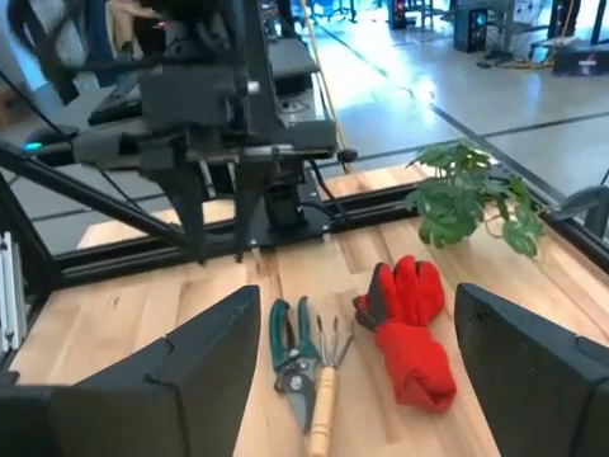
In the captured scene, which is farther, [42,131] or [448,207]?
[42,131]

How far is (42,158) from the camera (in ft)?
3.26

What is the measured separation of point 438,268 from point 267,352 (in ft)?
0.79

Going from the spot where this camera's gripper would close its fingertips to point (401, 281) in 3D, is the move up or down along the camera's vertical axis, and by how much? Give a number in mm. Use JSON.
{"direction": "down", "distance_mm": 37}

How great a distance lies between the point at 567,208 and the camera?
537 mm

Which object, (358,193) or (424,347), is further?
(358,193)

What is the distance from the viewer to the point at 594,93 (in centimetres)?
317.0

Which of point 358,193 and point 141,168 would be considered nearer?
point 141,168

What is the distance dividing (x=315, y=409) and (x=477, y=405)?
0.15 metres

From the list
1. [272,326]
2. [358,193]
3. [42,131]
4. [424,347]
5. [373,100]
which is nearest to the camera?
[424,347]

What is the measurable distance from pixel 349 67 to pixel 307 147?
4.98 m

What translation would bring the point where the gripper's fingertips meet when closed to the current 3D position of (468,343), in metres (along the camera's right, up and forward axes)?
(0.024, -0.008, -0.014)

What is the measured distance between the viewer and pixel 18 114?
465.0cm

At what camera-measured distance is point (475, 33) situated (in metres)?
4.62

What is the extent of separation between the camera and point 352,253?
1.901 ft

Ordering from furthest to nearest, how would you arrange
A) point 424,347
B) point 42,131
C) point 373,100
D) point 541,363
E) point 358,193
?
point 373,100 → point 42,131 → point 358,193 → point 424,347 → point 541,363

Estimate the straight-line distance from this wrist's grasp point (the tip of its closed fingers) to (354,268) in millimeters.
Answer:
449

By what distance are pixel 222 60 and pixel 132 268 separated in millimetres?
441

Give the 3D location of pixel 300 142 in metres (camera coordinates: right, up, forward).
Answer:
(-0.003, 0.061, 0.292)

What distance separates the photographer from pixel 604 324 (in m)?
0.41

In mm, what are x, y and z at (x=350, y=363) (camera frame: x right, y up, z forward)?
(49, -141, 427)

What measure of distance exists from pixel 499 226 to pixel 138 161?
1.418 feet

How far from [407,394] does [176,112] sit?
0.29 meters

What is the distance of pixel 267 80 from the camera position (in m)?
0.52

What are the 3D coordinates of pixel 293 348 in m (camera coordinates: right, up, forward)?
(-0.011, -0.128, 0.441)

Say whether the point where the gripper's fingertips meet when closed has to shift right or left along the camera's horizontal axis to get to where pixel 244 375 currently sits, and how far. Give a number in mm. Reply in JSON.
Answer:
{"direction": "left", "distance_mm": 28}

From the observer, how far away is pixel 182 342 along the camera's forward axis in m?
0.07
